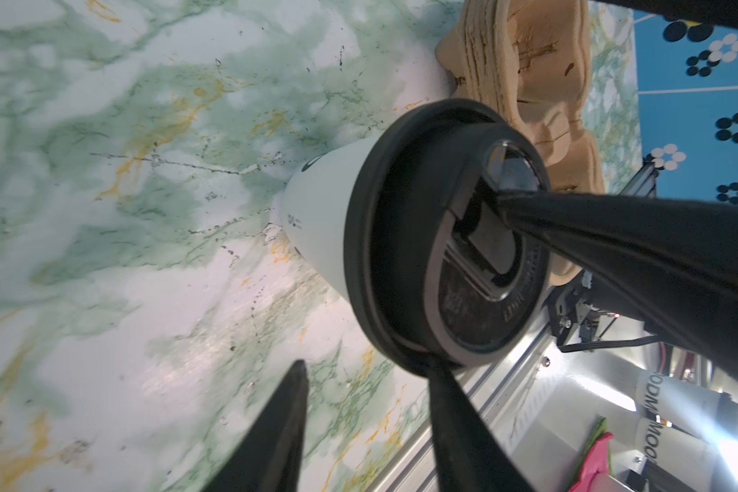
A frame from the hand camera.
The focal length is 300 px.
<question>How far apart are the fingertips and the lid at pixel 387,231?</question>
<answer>About 0.044 meters</answer>
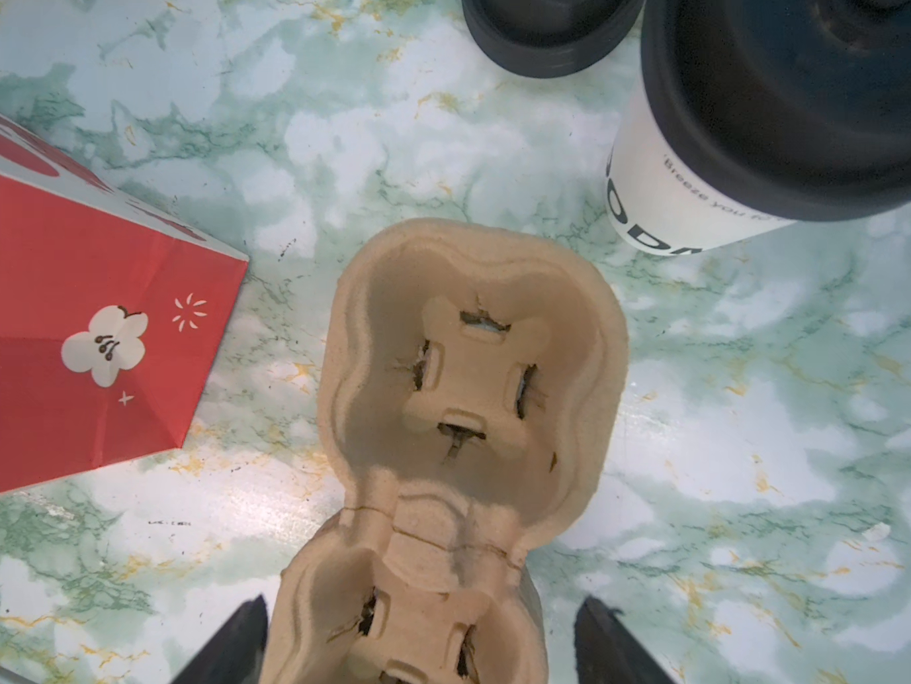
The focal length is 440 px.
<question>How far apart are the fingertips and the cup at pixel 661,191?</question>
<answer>About 0.153 meters</answer>
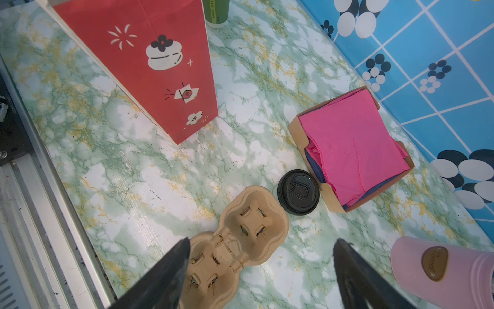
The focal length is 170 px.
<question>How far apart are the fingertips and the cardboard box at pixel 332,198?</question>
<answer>About 0.309 meters</answer>
